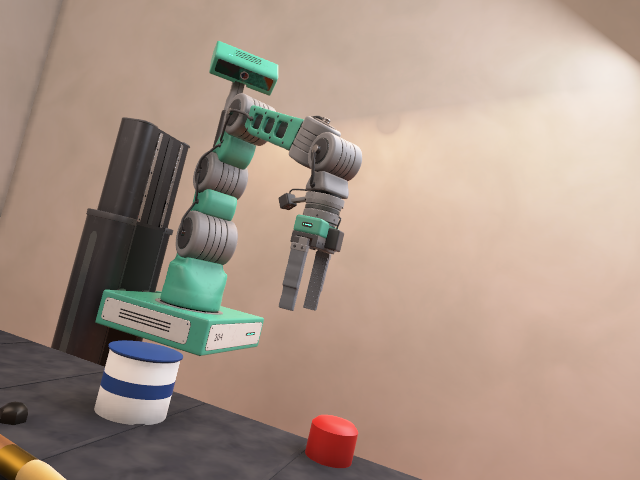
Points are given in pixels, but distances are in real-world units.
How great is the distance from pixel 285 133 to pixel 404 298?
1038mm

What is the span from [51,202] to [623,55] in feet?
8.360

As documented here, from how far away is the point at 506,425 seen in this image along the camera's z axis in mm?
1626

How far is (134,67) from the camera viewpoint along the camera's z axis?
2336 millimetres

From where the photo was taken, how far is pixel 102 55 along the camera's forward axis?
240.9 centimetres

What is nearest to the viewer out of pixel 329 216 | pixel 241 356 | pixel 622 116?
pixel 329 216

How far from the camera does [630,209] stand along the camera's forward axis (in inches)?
63.33

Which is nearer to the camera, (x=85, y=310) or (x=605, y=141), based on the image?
(x=85, y=310)

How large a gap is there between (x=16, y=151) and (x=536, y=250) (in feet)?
8.257

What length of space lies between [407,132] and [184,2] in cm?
130.5

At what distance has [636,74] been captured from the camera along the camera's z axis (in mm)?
1663

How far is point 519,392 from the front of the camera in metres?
1.629

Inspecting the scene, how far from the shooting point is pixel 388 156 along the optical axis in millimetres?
1887

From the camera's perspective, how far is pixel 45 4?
2462mm

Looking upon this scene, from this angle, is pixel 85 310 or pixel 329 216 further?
pixel 85 310

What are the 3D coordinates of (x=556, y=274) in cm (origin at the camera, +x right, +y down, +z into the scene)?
(81.8, 11.9, 164.7)

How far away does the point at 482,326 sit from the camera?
169.4cm

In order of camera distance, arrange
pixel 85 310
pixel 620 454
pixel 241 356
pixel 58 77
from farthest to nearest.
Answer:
pixel 58 77 > pixel 241 356 > pixel 620 454 > pixel 85 310

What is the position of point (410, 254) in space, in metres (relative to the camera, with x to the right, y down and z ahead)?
(0.343, 0.055, 1.806)

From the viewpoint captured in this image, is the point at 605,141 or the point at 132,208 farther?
the point at 605,141

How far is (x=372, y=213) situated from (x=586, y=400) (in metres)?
0.971

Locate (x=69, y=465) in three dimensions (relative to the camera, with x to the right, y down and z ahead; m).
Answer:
(-0.264, 0.238, 0.503)

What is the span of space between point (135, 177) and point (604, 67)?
1626 mm
